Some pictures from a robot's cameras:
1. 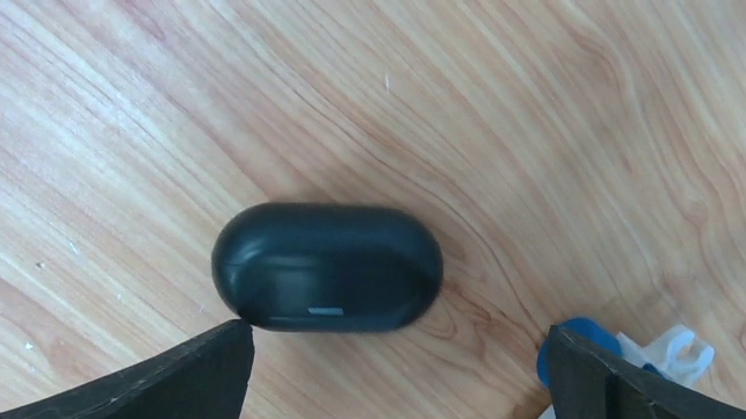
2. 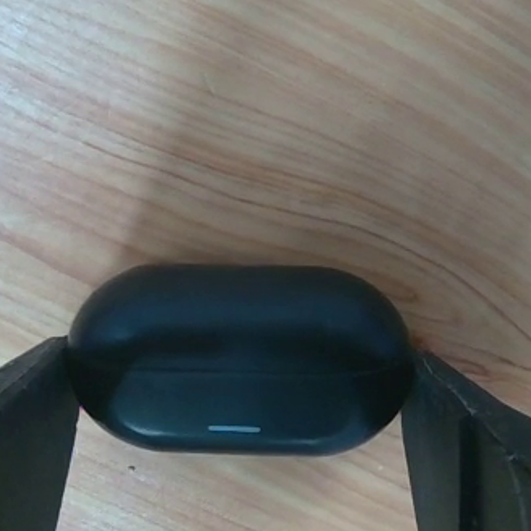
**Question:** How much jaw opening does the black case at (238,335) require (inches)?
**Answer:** About 1.4 inches

